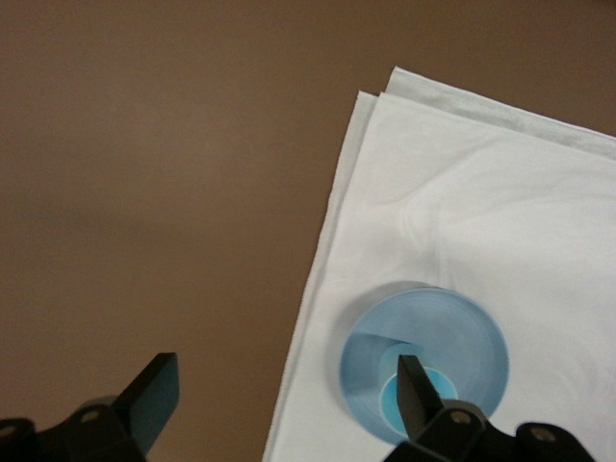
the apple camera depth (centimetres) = not in this picture
